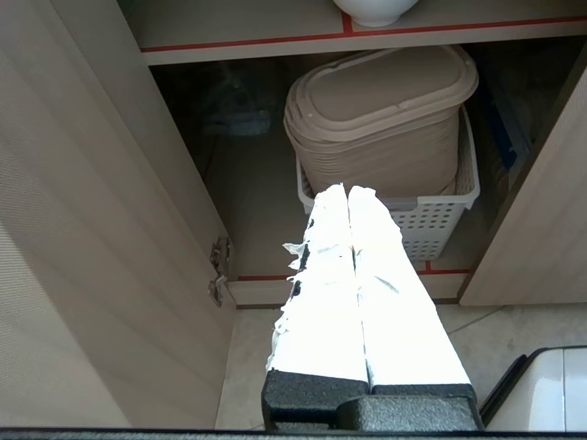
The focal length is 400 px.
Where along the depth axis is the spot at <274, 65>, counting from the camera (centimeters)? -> 92.4
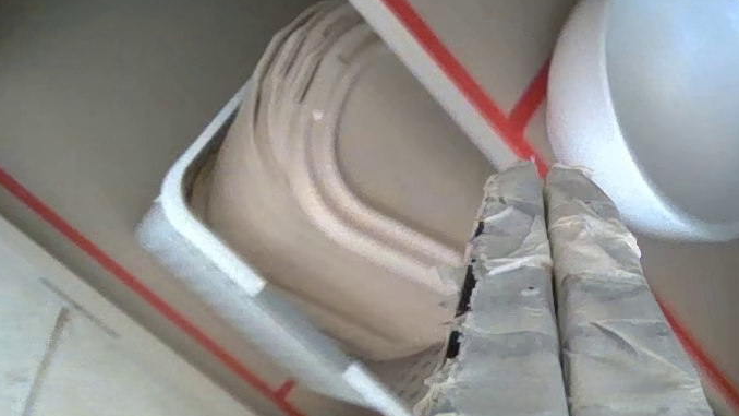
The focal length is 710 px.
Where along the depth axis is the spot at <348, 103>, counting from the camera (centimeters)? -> 36.9
